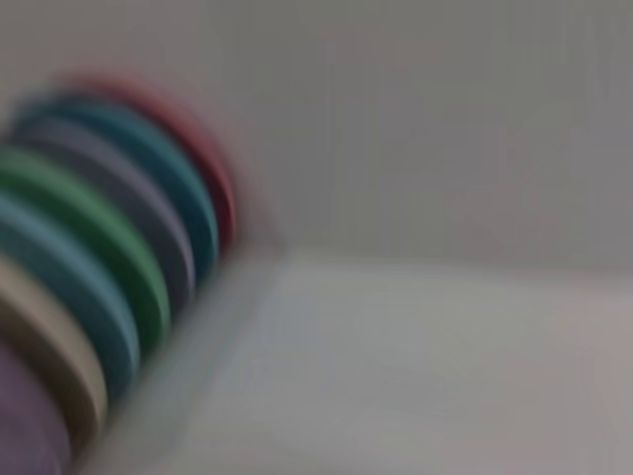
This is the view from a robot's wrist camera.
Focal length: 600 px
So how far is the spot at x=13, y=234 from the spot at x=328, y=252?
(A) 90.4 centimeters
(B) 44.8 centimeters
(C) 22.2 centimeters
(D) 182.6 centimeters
(C) 22.2 centimeters
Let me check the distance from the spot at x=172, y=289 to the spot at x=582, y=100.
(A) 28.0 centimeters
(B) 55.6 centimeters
(A) 28.0 centimeters
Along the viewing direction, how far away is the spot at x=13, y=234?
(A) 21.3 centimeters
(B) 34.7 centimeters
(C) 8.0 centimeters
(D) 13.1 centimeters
(B) 34.7 centimeters
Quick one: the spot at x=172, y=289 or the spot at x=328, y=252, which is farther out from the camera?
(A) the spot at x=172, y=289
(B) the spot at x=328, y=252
(B) the spot at x=328, y=252
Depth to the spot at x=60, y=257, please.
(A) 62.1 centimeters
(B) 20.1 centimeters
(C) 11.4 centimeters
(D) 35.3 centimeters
(D) 35.3 centimeters
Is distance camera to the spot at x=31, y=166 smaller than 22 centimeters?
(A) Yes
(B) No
(B) No
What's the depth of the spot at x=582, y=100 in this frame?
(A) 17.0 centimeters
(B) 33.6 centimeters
(B) 33.6 centimeters
